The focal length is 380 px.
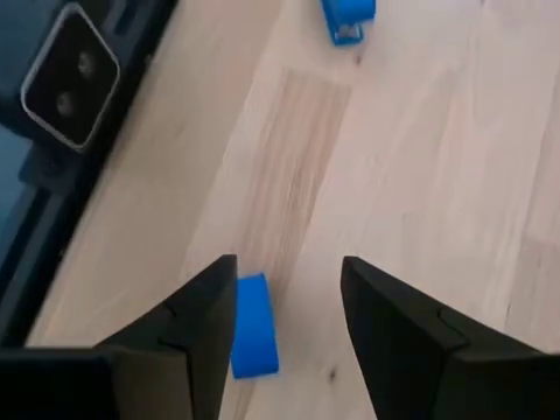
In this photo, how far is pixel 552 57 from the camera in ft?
0.638

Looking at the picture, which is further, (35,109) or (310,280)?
(310,280)

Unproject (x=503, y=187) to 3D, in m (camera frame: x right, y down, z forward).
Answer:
(0.103, -0.011, 0.179)

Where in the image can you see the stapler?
(348, 18)

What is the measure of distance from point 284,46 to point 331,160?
62 millimetres

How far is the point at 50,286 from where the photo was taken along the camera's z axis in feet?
0.520

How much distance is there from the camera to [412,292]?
82 mm

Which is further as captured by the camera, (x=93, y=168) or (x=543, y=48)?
(x=543, y=48)

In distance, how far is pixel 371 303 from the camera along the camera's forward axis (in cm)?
8.5

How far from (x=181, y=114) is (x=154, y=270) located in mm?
73

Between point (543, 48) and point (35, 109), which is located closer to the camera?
point (35, 109)

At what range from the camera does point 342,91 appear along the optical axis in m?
0.183

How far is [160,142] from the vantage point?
0.172 metres

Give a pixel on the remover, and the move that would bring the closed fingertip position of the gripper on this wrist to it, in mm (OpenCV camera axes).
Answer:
(251, 327), offset (-15, 25, 29)

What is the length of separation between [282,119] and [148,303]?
4.03 inches

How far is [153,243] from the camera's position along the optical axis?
16.3 centimetres

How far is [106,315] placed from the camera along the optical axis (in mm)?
155

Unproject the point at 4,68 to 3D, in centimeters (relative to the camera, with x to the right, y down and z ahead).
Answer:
(-8.7, -4.5, 11.3)
